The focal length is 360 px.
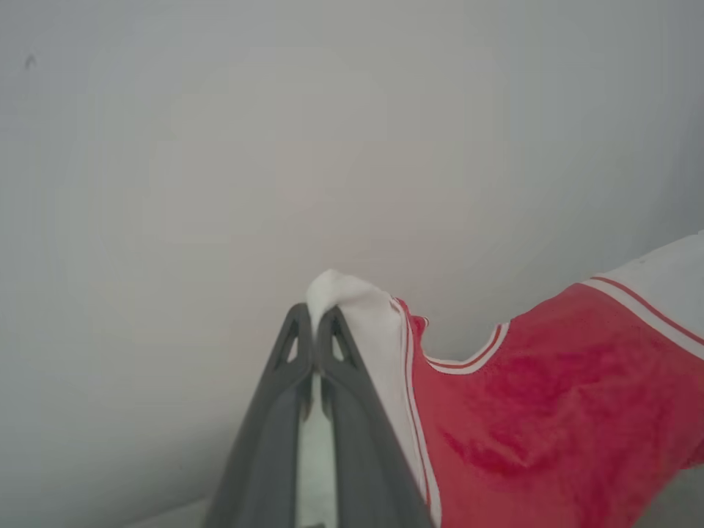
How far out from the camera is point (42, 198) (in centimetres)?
22.6

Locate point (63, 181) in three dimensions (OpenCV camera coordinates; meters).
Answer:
(-0.198, -0.057, 0.226)

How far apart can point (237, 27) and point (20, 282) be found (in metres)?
0.250

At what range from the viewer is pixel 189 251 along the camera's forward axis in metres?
0.287

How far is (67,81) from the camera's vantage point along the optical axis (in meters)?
0.202

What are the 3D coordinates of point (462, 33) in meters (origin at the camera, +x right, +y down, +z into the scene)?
(0.090, -0.189, 0.293)

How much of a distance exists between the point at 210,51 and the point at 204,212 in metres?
0.114

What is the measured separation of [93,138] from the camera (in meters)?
0.222

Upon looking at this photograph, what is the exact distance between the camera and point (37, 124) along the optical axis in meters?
0.206

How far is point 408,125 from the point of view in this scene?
309 millimetres

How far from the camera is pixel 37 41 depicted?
0.617ft

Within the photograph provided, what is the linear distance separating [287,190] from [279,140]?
4.1 centimetres

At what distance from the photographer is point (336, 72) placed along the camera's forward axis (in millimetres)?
265

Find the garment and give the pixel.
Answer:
(550, 397)

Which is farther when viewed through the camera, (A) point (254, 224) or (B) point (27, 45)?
(A) point (254, 224)

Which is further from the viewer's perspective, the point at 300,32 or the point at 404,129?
the point at 404,129

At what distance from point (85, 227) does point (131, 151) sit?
0.068m

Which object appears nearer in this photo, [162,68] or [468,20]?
[162,68]
